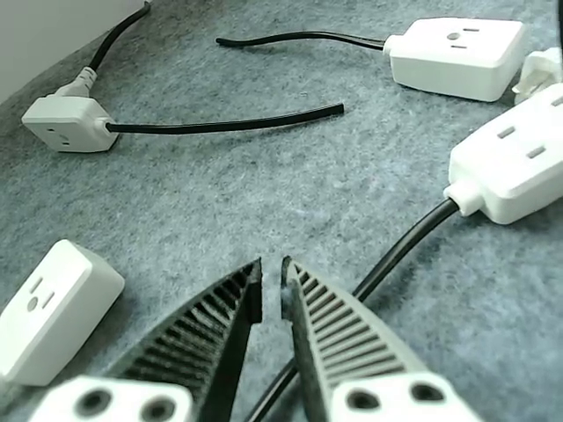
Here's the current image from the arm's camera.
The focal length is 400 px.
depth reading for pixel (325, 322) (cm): 10
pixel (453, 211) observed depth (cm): 13
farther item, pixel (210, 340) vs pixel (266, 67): pixel (266, 67)
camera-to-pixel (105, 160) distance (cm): 23
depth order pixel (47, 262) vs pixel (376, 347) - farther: pixel (47, 262)
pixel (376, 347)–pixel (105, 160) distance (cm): 19
